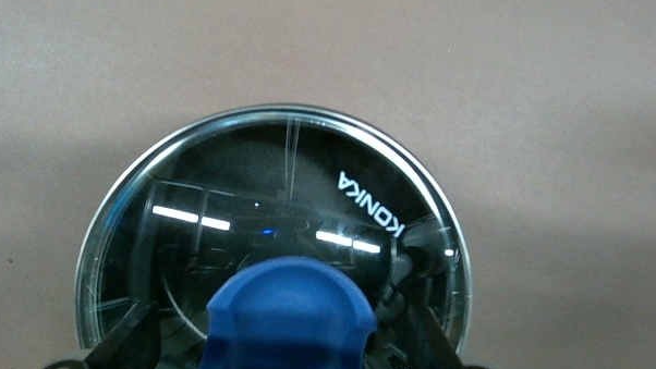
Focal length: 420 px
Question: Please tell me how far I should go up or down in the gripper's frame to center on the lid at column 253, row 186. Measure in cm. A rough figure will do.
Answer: up: 5

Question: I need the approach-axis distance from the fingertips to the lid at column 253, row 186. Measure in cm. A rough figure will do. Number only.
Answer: 3

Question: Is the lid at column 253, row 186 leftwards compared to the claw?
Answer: yes

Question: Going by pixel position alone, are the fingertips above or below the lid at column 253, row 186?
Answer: below

